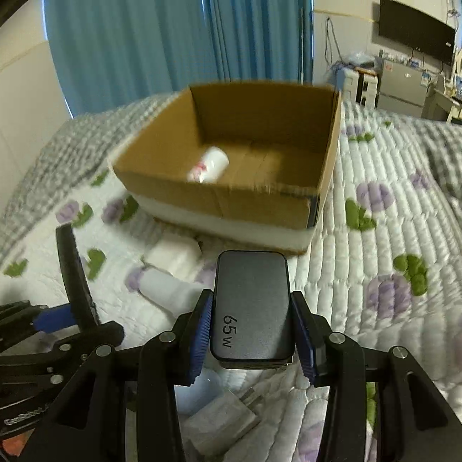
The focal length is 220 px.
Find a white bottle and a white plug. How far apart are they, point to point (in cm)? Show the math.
White bottle: pixel (207, 164), depth ~ 26.6 cm
White plug: pixel (220, 422), depth ~ 11.6 cm
Difference across the image ~ 23.0 cm
Depth difference = 26.6 - 11.6 = 15.0 cm
Total distance = sqrt(difference across the image**2 + depth difference**2) = sqrt(23.0**2 + 15.0**2) = 27.5 cm
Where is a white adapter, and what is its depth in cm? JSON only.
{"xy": [174, 251], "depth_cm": 22.8}
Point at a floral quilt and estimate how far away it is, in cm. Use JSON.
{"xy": [393, 249], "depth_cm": 17.8}
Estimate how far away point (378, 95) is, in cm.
114.3
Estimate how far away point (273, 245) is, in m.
0.213
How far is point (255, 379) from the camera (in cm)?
16.8
